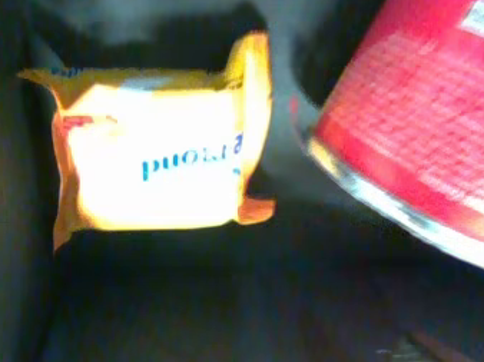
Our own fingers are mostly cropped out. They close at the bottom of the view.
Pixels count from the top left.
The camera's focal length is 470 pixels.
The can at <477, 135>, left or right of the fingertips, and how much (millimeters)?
Estimate: 60 millimeters to the right.
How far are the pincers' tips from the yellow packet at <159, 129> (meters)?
approx 0.066 meters
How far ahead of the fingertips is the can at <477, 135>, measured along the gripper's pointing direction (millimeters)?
19 millimeters more.
